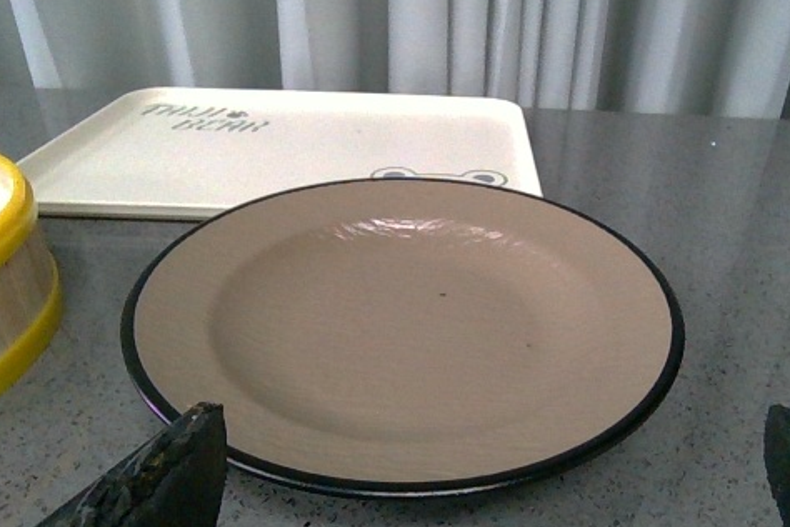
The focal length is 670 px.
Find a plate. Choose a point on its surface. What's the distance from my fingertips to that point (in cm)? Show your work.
Where the fingertips would meet: pixel (479, 424), depth ≈ 10.0 cm
Plate: pixel (405, 337), depth ≈ 30.0 cm
Forward = object depth - fingertip depth = 30.0 - 10.0 = 20.0 cm
Right of the fingertips ≈ -1.8 cm
Down from the fingertips ≈ 0.6 cm
Straight-line distance = √(forward² + right² + down²) = √(20.0² + (-1.8)² + 0.6²) = 20.1 cm
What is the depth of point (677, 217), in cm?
45.9
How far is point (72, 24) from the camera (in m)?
0.679
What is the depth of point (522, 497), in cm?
24.0
